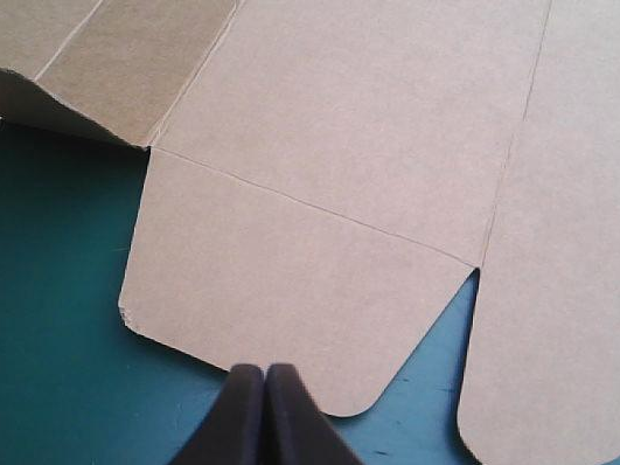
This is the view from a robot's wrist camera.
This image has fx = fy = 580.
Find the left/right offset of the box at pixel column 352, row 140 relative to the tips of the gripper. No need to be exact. 5 centimeters right
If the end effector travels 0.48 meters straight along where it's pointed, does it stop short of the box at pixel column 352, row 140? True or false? false
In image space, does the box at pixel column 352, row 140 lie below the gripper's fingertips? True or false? false
